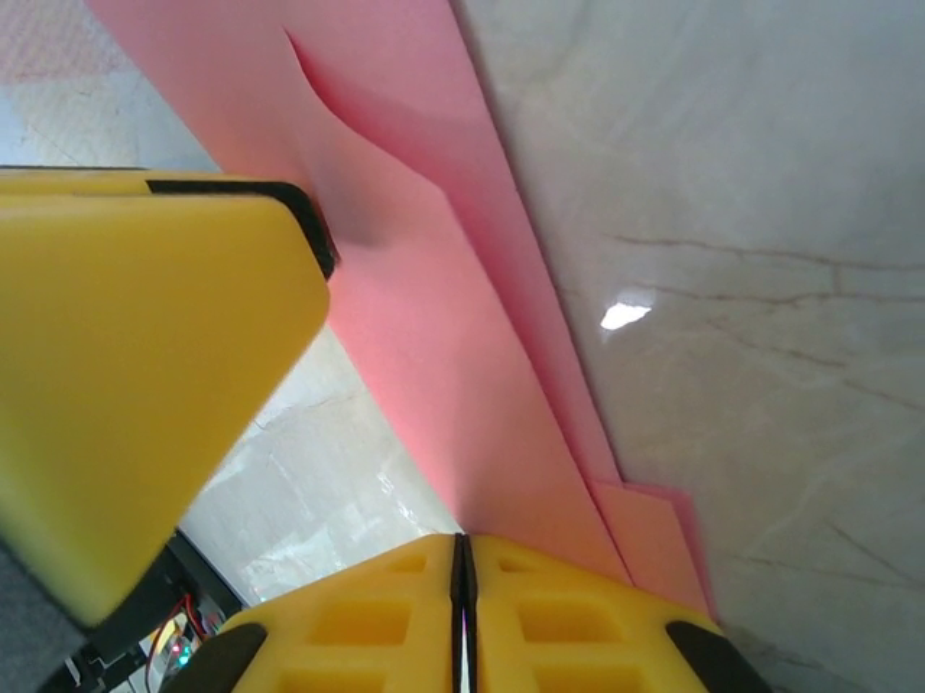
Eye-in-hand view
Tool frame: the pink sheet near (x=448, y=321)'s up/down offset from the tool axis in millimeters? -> up: 44 mm
